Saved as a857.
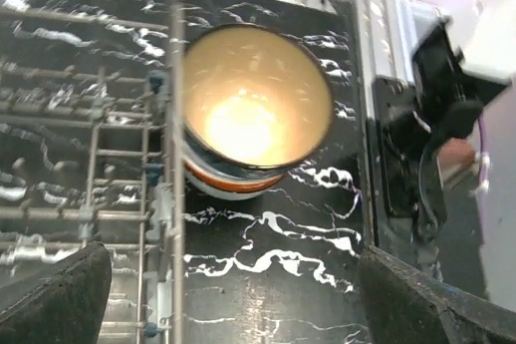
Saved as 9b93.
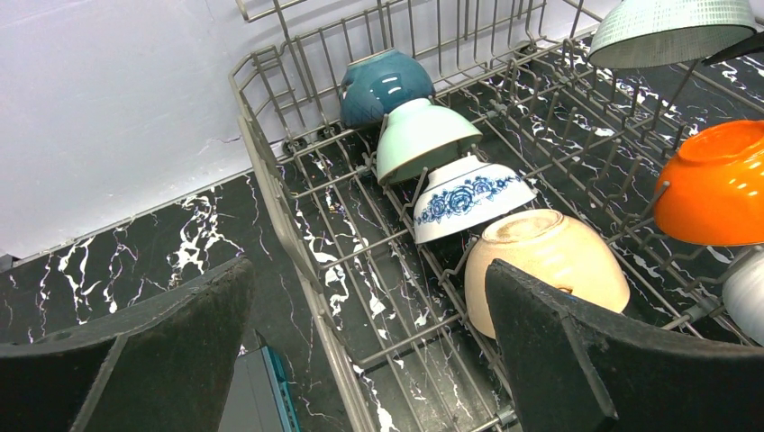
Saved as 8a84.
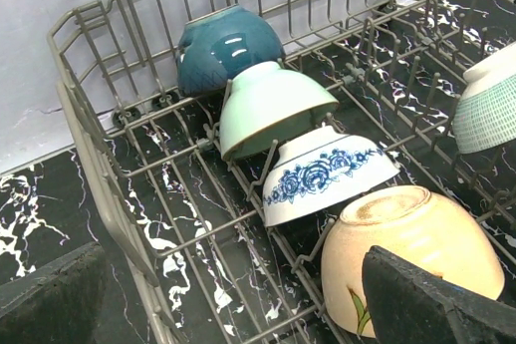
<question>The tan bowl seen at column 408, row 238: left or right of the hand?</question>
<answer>right</answer>
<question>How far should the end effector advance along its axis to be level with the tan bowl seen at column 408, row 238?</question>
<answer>approx. 2.4 in</answer>
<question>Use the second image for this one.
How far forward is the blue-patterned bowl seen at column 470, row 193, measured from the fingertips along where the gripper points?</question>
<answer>approx. 5.5 in</answer>
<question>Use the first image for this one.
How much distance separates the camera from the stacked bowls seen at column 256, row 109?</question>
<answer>approx. 13.7 in</answer>
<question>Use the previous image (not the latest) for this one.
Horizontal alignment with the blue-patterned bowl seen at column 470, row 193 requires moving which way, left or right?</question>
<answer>right</answer>
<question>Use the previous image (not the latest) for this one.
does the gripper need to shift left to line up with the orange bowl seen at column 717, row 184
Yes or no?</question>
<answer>no</answer>
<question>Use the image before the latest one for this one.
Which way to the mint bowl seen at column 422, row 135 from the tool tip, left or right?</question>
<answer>right</answer>
